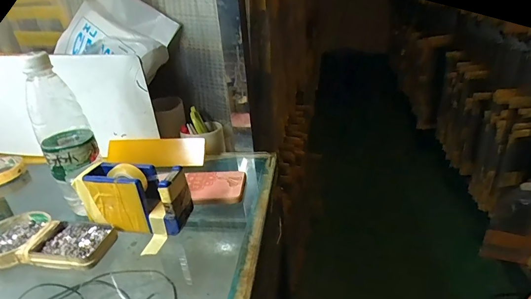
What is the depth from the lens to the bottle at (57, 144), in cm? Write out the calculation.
Opposite edges: (23, 67), (86, 216)
True size across the line of sight: about 21.9 cm
Size in the image = sqrt((86 - 23)^2 + (216 - 67)^2) = 162 px
Focal length: about 330 px
Distance = focal length * true size / size in the image = 330 * 21.9 / 162 = 44.6 cm
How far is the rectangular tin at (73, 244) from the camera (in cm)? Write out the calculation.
Opposite edges: (17, 254), (117, 231)
True size across the line of sight: about 12.9 cm
Size in the image = sqrt((117 - 17)^2 + (254 - 231)^2) = 103 px
Distance = focal length * true size / size in the image = 330 * 12.9 / 103 = 41.3 cm
